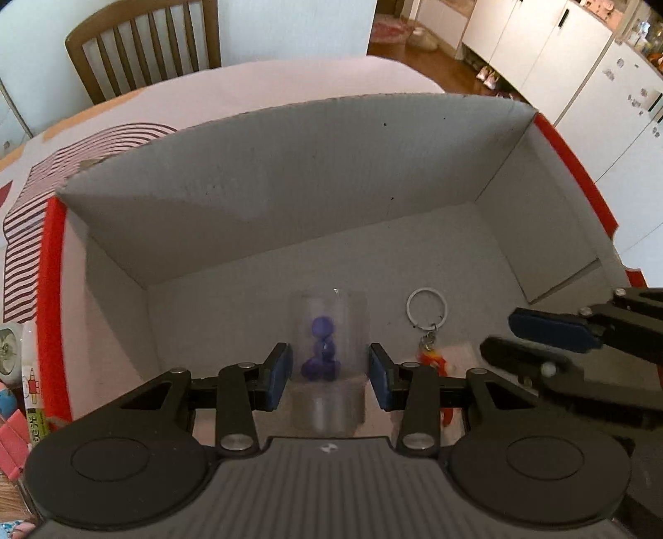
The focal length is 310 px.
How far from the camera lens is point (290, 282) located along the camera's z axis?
0.20 metres

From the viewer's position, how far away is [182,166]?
0.387ft

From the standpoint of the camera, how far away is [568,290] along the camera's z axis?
0.17 m

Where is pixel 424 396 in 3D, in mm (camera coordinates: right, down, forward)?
(27, 34, 79)

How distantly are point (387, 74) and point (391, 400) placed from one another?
0.36 metres

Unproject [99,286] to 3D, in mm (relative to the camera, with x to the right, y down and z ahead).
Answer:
(-108, 5, 118)

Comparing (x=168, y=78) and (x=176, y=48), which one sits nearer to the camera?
(x=176, y=48)

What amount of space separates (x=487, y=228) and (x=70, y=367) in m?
0.28

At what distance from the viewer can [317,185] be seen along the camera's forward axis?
0.539ft

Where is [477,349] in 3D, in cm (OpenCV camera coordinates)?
(10.2, 5.0, 19.2)

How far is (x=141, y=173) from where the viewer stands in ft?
0.36

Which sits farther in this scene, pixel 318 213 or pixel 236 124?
pixel 318 213

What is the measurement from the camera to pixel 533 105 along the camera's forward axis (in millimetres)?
1368

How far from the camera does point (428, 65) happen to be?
1.72 meters

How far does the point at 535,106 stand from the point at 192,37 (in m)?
1.83

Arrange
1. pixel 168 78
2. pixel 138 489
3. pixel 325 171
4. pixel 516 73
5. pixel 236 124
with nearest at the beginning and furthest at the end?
pixel 138 489
pixel 236 124
pixel 325 171
pixel 168 78
pixel 516 73

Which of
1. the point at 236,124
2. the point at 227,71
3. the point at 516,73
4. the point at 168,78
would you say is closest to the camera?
the point at 236,124

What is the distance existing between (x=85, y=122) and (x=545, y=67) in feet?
6.73

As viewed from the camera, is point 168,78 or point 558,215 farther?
point 168,78

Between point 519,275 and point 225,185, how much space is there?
0.22 m

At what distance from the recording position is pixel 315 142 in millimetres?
136

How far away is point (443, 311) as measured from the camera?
0.20 m

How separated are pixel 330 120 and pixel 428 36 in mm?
2529
